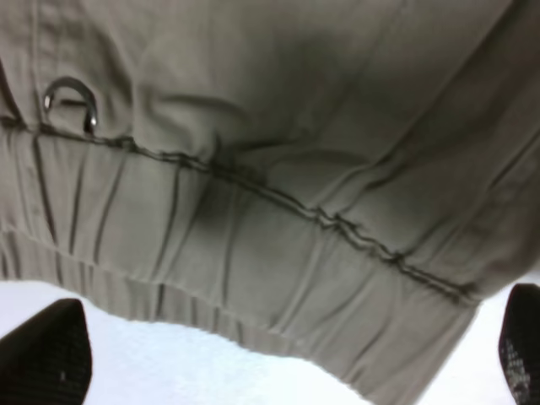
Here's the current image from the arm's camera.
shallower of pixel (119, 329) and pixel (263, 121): Pixel (263, 121)
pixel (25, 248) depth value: 19 centimetres
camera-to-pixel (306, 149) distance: 14 centimetres
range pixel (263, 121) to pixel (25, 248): 11 centimetres
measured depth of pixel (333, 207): 14 centimetres
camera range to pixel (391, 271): 14 centimetres
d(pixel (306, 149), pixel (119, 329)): 10 centimetres
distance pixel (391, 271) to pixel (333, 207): 2 centimetres
